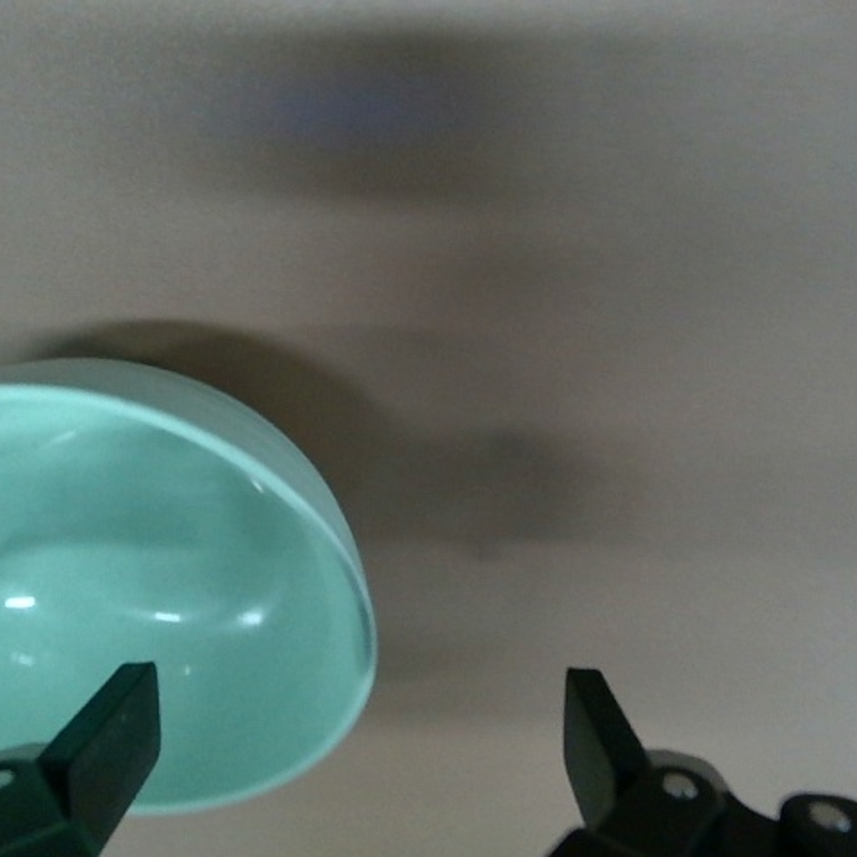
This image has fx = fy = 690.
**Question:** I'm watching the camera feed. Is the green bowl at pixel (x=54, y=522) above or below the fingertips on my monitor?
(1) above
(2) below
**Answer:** 1

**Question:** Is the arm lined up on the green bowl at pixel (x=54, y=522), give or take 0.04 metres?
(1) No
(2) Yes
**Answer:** 1

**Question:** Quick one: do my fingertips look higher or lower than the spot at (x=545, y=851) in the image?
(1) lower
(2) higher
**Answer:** 2

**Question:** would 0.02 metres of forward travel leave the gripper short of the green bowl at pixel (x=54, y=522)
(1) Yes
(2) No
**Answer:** 1

